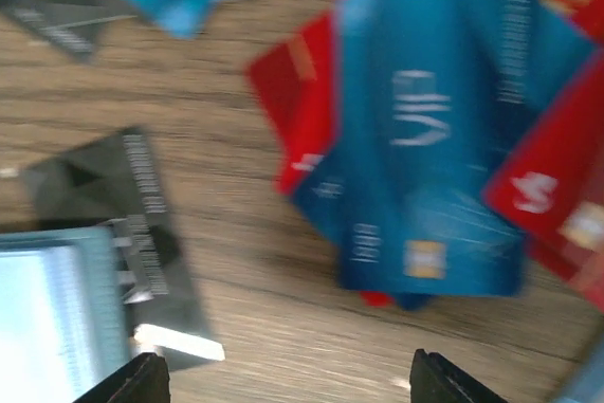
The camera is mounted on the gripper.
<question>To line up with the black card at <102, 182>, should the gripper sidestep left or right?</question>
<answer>left</answer>
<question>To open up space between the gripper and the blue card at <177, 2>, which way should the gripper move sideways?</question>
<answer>right</answer>
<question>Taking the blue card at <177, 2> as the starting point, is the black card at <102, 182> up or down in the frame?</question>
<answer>down</answer>
